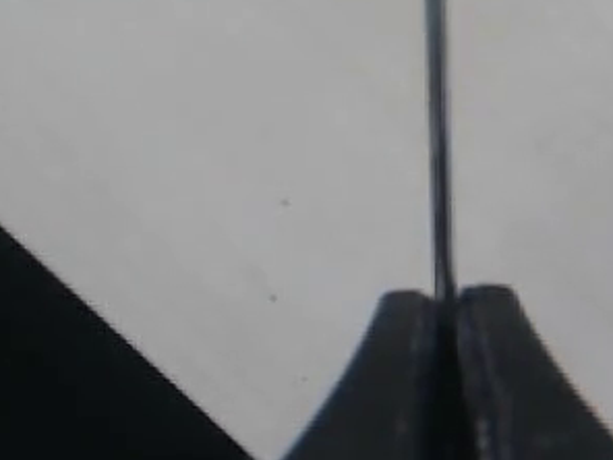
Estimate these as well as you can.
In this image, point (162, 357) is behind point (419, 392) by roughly 17 centimeters.
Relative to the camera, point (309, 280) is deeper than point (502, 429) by 16 centimeters.
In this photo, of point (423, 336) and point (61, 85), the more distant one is point (61, 85).
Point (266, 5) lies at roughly 23 centimeters from the camera.
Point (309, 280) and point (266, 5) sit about 7 centimeters from each other.
